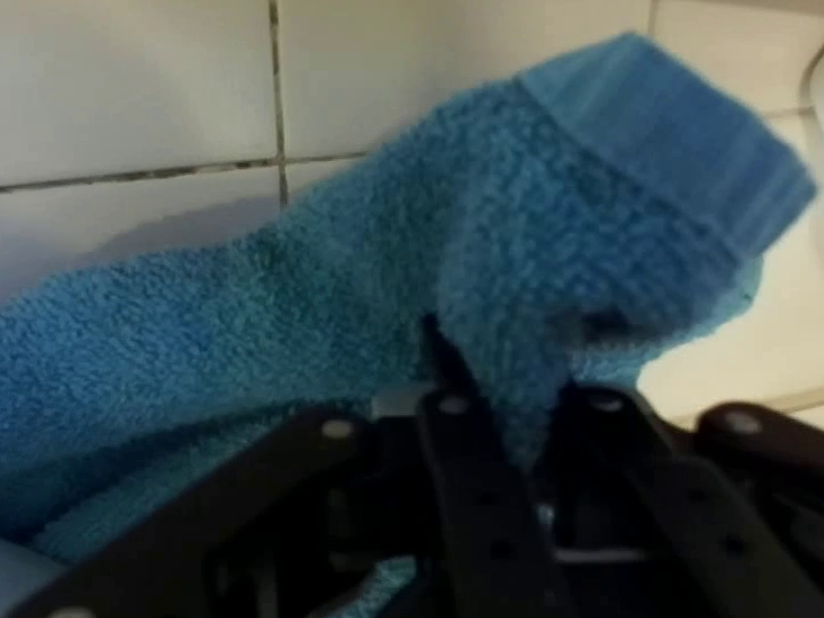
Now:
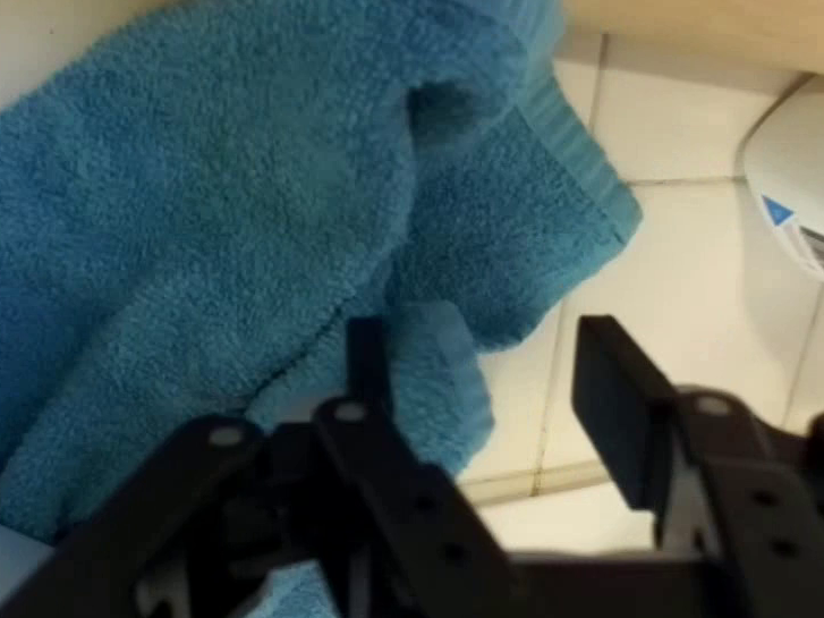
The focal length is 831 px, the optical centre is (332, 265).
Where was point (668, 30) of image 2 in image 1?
out of view
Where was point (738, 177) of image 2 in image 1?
[804, 109]
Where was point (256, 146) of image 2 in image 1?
moved
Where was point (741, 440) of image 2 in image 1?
on the gripper
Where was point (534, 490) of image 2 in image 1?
hidden
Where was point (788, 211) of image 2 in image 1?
out of view
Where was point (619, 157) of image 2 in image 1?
hidden
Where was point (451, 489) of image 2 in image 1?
on the gripper
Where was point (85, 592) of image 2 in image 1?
on the gripper
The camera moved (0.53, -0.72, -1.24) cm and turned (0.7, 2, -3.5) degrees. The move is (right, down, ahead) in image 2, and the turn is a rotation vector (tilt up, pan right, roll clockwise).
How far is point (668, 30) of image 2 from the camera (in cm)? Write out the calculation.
Match in image 1: out of view, so can't triangulate
Estimated depth ≈ 20.4 cm
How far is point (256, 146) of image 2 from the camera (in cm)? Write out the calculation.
Match in image 1: it moved, so can't triangulate
Estimated depth ≈ 20.4 cm
